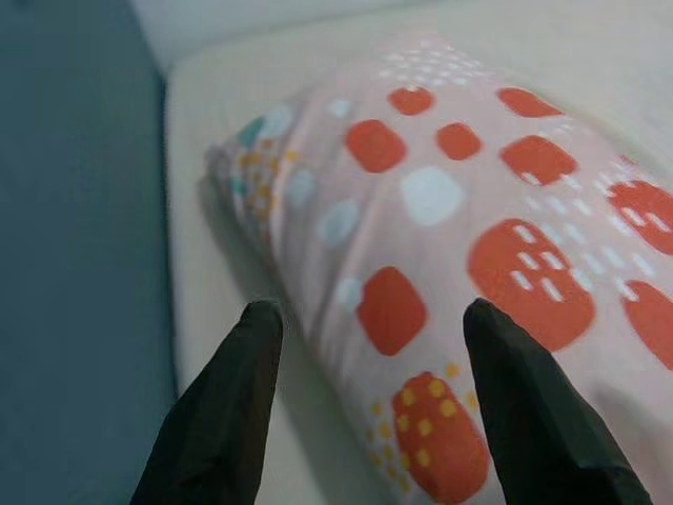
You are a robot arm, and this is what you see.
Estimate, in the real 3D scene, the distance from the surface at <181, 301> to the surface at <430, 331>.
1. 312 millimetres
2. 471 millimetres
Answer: 1.
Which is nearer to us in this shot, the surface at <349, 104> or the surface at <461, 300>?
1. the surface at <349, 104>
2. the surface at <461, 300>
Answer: 2.
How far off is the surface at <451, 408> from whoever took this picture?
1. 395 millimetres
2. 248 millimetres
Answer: 2.
